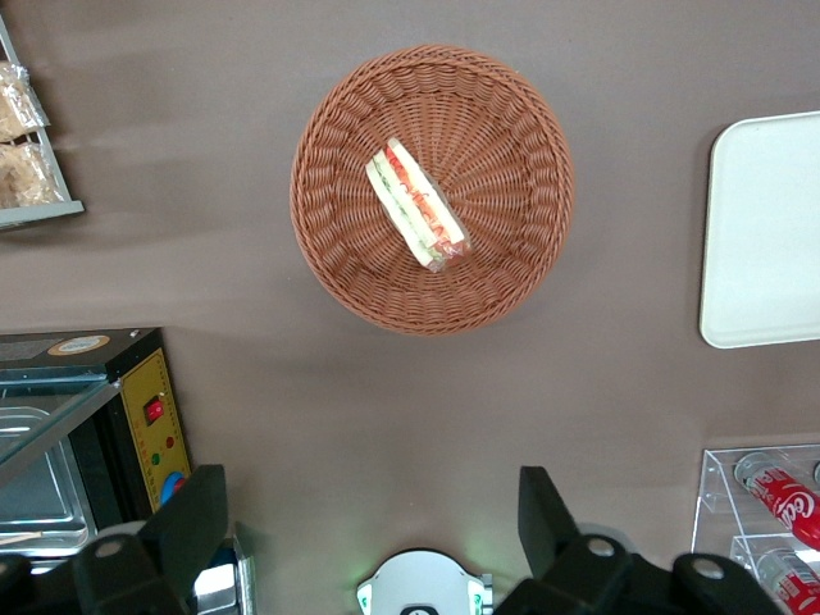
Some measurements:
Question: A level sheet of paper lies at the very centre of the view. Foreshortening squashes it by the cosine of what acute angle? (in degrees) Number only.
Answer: 17

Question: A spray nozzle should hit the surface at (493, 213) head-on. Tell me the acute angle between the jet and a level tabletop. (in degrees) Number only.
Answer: 86

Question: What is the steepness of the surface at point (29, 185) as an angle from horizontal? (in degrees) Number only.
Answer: 11

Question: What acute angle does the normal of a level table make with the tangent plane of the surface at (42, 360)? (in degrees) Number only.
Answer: 0

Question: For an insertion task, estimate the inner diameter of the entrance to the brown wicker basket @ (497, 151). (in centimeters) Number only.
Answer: 27.2

